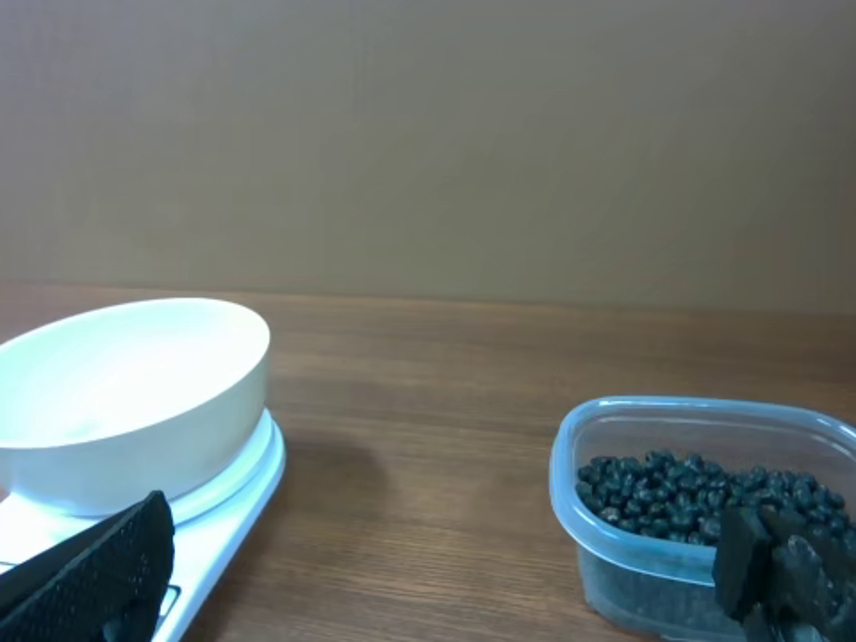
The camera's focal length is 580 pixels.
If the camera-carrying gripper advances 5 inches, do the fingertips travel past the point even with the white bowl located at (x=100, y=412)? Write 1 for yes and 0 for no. 0
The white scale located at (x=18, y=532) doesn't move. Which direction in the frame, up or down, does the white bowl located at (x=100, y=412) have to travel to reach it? down
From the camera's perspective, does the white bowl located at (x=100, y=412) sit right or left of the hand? left
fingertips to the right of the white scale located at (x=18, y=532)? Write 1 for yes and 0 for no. 1
